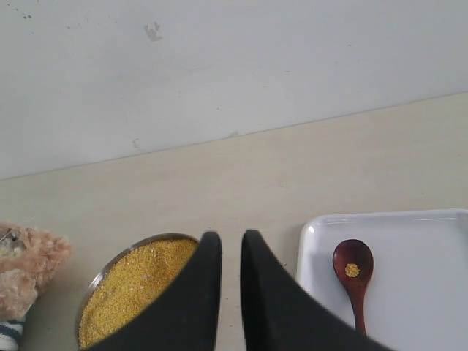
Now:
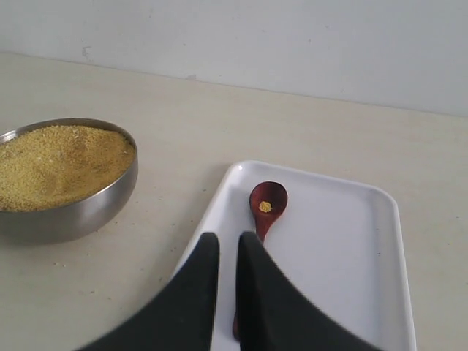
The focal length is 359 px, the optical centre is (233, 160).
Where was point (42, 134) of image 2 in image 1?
[127, 263]
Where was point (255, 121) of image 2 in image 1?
[310, 164]
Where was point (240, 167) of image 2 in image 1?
[312, 228]
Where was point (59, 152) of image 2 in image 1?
[145, 275]
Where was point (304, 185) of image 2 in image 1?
[384, 229]
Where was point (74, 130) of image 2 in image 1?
[151, 249]
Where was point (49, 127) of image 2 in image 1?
[130, 253]
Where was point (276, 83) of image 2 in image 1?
[318, 113]
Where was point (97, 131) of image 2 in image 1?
[171, 244]
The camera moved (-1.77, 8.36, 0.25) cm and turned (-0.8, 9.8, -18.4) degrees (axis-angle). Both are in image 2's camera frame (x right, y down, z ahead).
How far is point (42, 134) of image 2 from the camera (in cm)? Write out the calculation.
Match in image 1: (127, 263)
Lens distortion: small
With the camera's turn undone = (127, 263) rotated by (0.8, -9.8, 18.4) degrees = (28, 214)
Parallax in y = 214 - 134 = 80 px
Pixels from centre = 214 - 160 = 54 px
Depth = (focal length * move down - pixels from centre * move ahead) / parallax = (359 * 8.36 - 54 * 0.25) / 80 = (3001.24 - 13.5) / 80 = 2987.74 / 80 = 37.3 cm
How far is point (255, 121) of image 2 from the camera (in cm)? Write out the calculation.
Match in image 1: (310, 164)
Lens distortion: small
With the camera's turn undone = (310, 164) rotated by (0.8, -9.8, 18.4) degrees = (244, 173)
Parallax in y = 173 - 121 = 52 px
Pixels from centre = 173 - 160 = 13 px
Depth = (focal length * move down - pixels from centre * move ahead) / parallax = (359 * 8.36 - 13 * 0.25) / 52 = (3001.24 - 3.25) / 52 = 2997.99 / 52 = 57.7 cm
